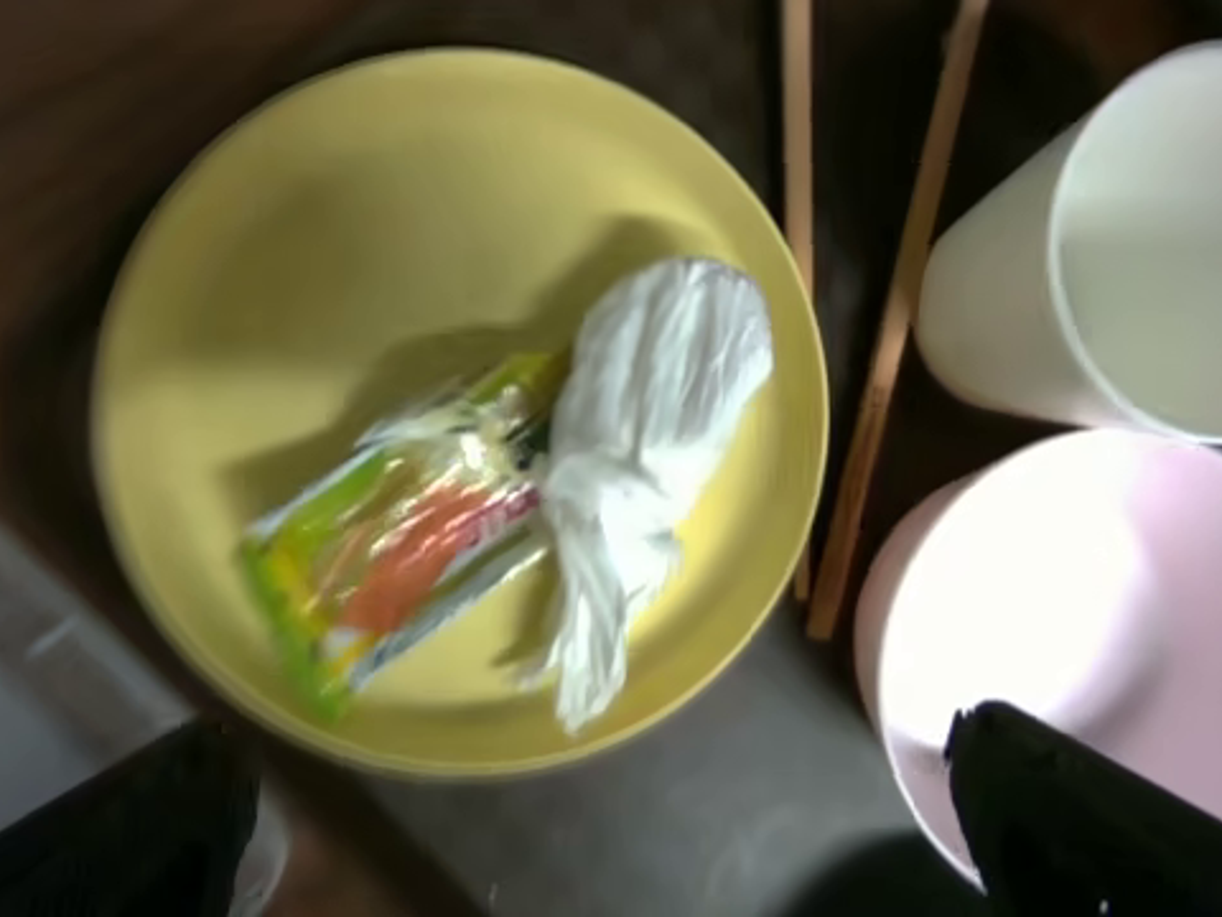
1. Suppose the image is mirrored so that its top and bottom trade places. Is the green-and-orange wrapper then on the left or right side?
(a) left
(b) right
a
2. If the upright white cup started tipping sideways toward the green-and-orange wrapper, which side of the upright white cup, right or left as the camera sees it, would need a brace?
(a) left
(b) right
a
